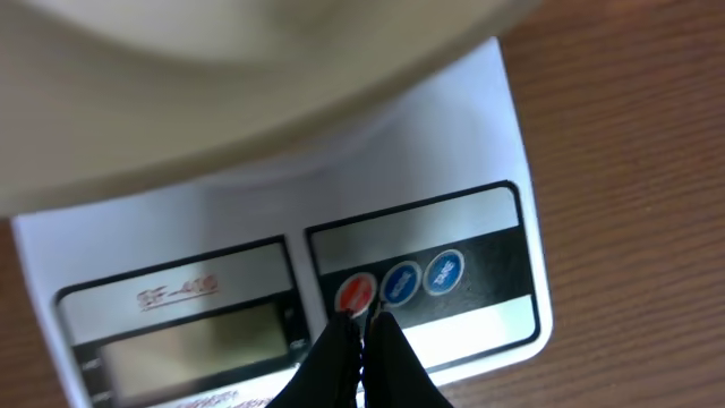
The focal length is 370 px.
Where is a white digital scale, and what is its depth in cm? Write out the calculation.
Pixel: (187, 273)
Opposite edges: (57, 367), (531, 191)
Apparent span = √((531 - 57)² + (367 - 191)²) = 506 px
Physical span ≈ 15.2 cm
Distance = focal length × physical span / apparent span = 370 × 15.2 / 506 = 11.1 cm
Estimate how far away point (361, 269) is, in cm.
11.3
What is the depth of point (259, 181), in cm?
10.7
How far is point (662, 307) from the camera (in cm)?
14.2
